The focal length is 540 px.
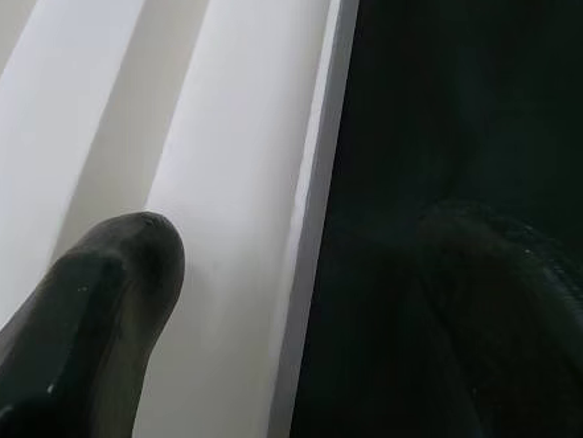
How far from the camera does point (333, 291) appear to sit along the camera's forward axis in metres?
0.116

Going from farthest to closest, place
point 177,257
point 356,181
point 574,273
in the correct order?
point 356,181 > point 177,257 > point 574,273

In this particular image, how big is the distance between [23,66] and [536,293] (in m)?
0.140

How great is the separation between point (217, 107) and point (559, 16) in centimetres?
9.7

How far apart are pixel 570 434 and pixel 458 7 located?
4.90 inches

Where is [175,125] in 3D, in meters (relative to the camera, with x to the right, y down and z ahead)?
(-0.032, -0.025, 0.143)

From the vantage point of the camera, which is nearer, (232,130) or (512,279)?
(512,279)

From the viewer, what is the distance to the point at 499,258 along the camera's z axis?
0.077 meters

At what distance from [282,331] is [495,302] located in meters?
0.044

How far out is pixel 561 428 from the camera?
0.216ft

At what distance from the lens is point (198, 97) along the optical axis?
145 mm

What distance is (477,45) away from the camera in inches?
5.89

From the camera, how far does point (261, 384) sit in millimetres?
102

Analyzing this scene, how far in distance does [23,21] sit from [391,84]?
0.107 metres

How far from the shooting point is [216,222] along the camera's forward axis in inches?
5.13

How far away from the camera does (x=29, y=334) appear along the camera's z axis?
6.0cm

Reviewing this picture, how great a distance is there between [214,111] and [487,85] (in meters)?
0.073

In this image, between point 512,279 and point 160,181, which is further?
point 160,181

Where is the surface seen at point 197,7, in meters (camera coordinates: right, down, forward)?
(-0.027, -0.062, 0.152)

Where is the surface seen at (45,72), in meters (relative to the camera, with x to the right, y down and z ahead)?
(-0.069, -0.041, 0.143)

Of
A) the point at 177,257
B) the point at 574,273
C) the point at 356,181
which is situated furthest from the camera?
the point at 356,181

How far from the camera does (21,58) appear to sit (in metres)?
0.145

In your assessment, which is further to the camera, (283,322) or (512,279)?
(283,322)
